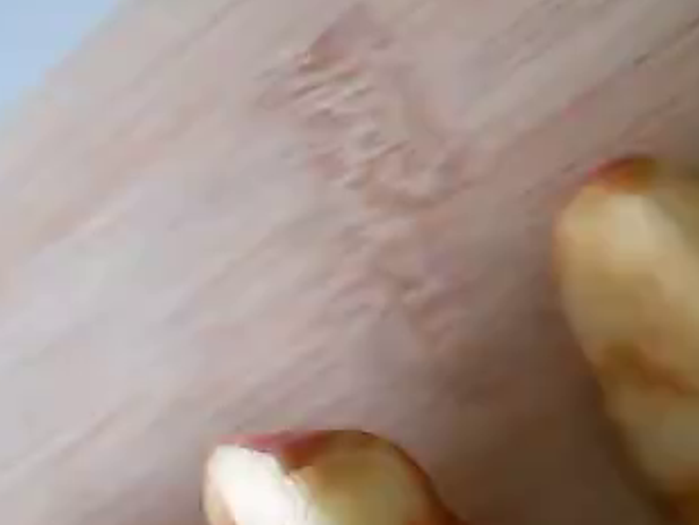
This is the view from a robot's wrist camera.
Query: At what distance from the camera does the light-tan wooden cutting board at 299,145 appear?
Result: 5.2 inches
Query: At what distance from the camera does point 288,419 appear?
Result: 5.3 inches
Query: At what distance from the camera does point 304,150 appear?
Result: 5.2 inches
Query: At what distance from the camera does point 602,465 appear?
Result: 5.2 inches
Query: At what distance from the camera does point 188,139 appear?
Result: 5.3 inches
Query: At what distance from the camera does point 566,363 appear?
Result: 5.1 inches
